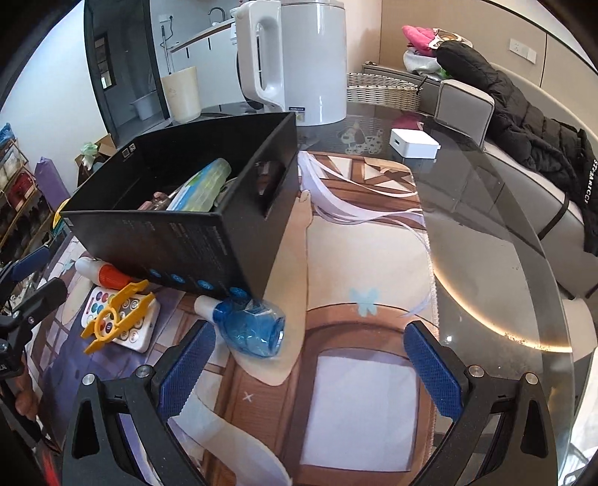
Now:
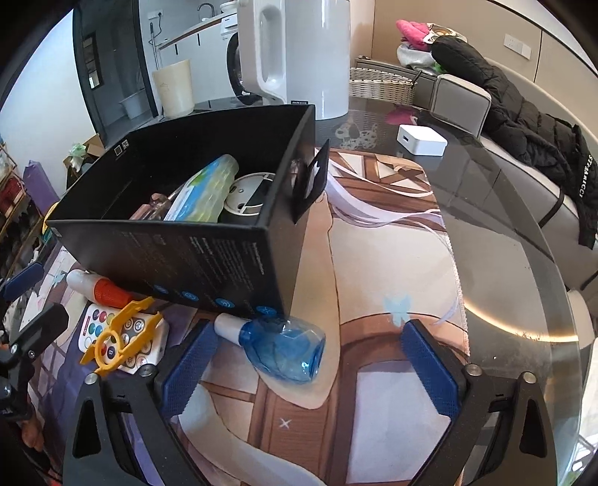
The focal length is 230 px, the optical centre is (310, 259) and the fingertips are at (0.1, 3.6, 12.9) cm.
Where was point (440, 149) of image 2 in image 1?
[432, 152]
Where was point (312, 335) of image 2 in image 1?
[273, 314]
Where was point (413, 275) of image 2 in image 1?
[385, 270]
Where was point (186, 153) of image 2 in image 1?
[185, 156]
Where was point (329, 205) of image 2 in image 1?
[312, 204]
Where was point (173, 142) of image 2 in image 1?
[173, 147]
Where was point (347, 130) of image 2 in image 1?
[353, 136]
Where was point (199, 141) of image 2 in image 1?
[198, 146]
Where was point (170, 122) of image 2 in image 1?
[172, 129]
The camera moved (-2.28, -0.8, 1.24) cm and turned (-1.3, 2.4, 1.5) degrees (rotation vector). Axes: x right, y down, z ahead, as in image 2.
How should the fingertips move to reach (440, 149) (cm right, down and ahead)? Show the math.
Match in image 1: (432, 152)
Lens distortion: too large to triangulate
Depth ≈ 23.5 cm
Right of the camera ≈ 16.7 cm
Down from the camera ≈ -14.0 cm
Offset = (right, down, depth) − fingertips = (16.7, -14.0, 23.5) − (0.1, 3.6, 12.9) = (16.6, -17.6, 10.6) cm
Would the fingertips close on that exact spot? no
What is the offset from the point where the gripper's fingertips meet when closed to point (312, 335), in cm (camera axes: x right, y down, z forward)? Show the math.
Match in image 1: (273, 314)
Lens distortion: small
With the camera's turn undone = (273, 314) rotated by (1.3, -2.4, -1.5) degrees = (265, 310)
Disparity in x = 265 − 312 = -47 px
Pixels from centre = 265 − 310 = -45 px
Depth = (focal length × move right − pixels from centre × move ahead) ÷ disparity = (230 × (-2.28) − (-45) × 1.24) ÷ (-47) = (-524.4 − (-55.8)) ÷ (-47) = -468.6 ÷ (-47) = 10.0 cm
Right of the camera = (x − centre x) × depth ÷ focal length = (312 − 310) × 10.0 ÷ 230 = 0.1 cm
Down from the camera = (y − centre y) × depth ÷ focal length = (335 − 259) × 10.0 ÷ 230 = 3.3 cm
Offset = (right, down, depth) − fingertips = (0.1, 3.3, 10.0) − (0.1, 3.6, 12.9) = (0.0, -0.3, -2.9) cm
Would the fingertips close on that exact spot? maybe
